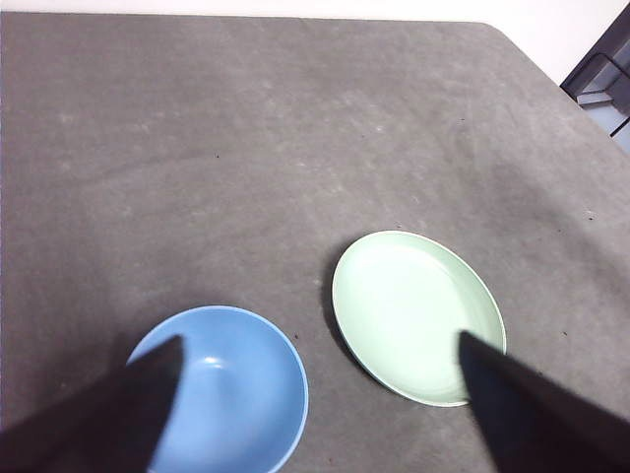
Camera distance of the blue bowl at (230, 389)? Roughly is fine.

379 millimeters

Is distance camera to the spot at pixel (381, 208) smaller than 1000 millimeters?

yes

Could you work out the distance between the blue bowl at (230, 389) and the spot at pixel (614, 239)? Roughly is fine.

652 millimeters

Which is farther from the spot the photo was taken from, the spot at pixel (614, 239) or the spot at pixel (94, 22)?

the spot at pixel (614, 239)

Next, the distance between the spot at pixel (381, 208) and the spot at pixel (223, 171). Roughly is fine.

206 millimeters

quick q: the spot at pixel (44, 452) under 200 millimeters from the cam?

yes

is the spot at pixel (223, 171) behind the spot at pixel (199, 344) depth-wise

yes

